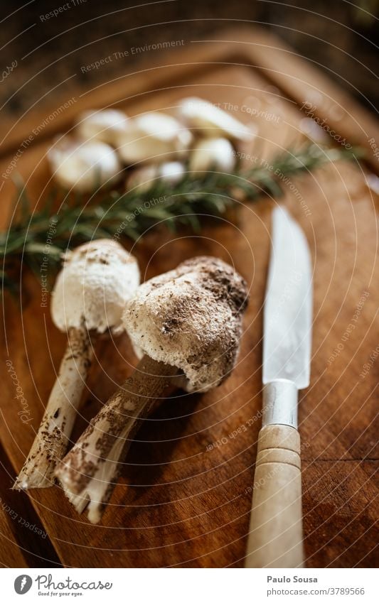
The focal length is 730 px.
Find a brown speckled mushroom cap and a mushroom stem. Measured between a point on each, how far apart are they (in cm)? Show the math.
Brown speckled mushroom cap: pixel (191, 320), depth ≈ 28.4 cm
Mushroom stem: pixel (112, 438), depth ≈ 28.1 cm
Difference in the image plane ≈ 5.4 cm
Depth difference = 28.4 − 28.1 = 0.3 cm
Distance = √(difference in the image plane² + depth difference²) = √(5.4² + 0.3²) = 5.4 cm
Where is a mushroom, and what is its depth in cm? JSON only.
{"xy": [168, 361], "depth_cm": 28.8}
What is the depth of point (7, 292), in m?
0.37
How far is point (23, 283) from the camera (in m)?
0.37
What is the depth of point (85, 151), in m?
0.40
